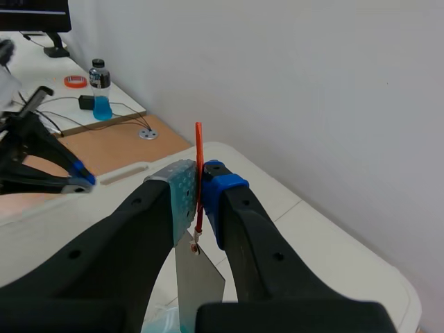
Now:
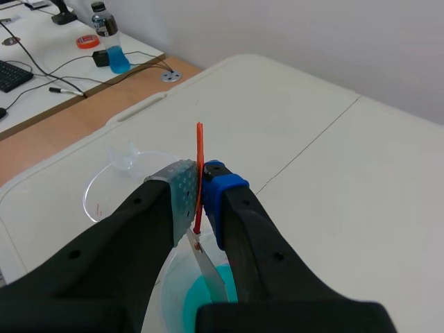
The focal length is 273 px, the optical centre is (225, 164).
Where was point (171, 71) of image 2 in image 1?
[149, 129]
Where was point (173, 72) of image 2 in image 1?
[151, 131]
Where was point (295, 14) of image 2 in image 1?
[263, 119]
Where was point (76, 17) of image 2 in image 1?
[68, 54]
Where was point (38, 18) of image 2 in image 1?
[30, 47]
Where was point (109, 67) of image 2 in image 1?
[91, 112]
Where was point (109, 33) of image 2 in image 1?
[102, 86]
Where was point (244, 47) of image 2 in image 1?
[218, 128]
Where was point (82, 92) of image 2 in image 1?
[60, 131]
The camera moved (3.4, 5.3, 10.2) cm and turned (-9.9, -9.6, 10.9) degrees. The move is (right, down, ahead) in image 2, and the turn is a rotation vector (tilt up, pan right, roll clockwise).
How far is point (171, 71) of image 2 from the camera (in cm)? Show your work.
Same point in image 1: (149, 129)
Lens distortion: small
Corrected for the turn = (149, 129) rotated by (9.9, 9.6, -10.9) degrees = (185, 93)
Shift in y = 93 - 71 = 22 px
Pixels from centre = 93 - 164 = -71 px
Depth = (focal length * move down - pixels from centre * move ahead) / shift = (273 * 5.3 - (-71) * 10.2) / 22 = (1446.9 - (-724.2)) / 22 = 2171.1 / 22 = 98.7 cm
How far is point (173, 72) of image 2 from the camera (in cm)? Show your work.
Same point in image 1: (151, 131)
Lens distortion: small
Corrected for the turn = (151, 131) rotated by (9.9, 9.6, -10.9) degrees = (187, 94)
Shift in y = 94 - 72 = 22 px
Pixels from centre = 94 - 164 = -70 px
Depth = (focal length * move down - pixels from centre * move ahead) / shift = (273 * 5.3 - (-70) * 10.2) / 22 = (1446.9 - (-714)) / 22 = 2160.9 / 22 = 98.2 cm
